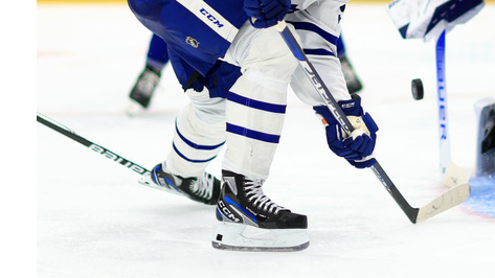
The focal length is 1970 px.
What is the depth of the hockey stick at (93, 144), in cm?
510.0
